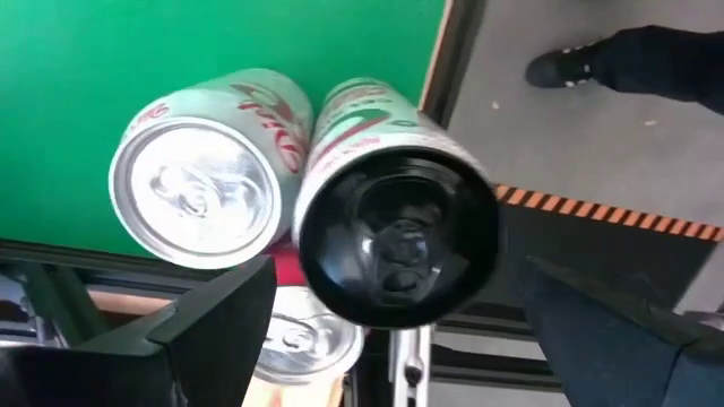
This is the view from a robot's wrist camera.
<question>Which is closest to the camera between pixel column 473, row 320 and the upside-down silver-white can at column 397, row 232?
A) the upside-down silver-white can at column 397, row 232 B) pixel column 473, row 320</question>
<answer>A</answer>
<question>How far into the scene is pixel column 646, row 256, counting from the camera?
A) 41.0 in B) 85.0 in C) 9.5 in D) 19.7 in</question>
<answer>A</answer>
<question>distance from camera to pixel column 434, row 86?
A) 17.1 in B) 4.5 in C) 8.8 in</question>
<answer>C</answer>
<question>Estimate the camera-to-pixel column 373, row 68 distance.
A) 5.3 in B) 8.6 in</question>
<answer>B</answer>
